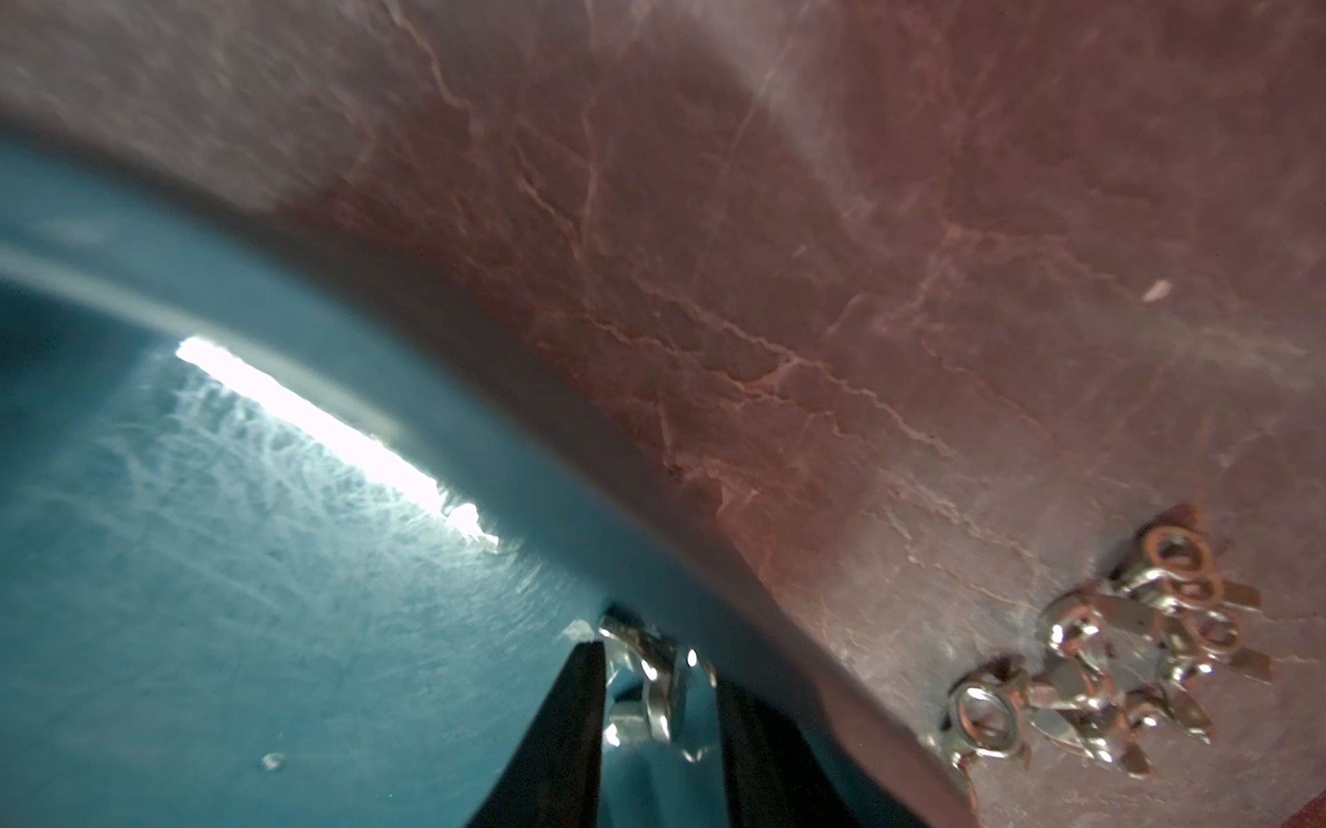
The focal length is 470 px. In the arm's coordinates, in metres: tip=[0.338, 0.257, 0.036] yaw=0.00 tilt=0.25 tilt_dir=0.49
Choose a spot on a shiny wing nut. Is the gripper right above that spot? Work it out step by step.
Shiny wing nut: pixel (650, 688)
Spot straight below the gripper: (635, 580)
Error right in the picture ≈ 0.001 m
Error up in the picture ≈ -0.021 m
Picture right, in the arm's axes = (cos(yaw), sin(yaw)) = (cos(0.00), sin(0.00)) = (1.000, 0.000)
Picture up, in the arm's axes = (-sin(yaw), cos(yaw)) = (0.000, 1.000)
Move = error right · picture right + error up · picture up = 0.001 · (1.000, 0.000) + (-0.021) · (0.000, 1.000) = (0.001, -0.021) m
Target = tip + move = (0.338, 0.257) + (0.001, -0.021) = (0.339, 0.236) m
Length of the move = √(0.001² + (-0.021)²) = 0.021 m
Lined up (within 0.02 m)? 0.021 ≥ 0.02, so no
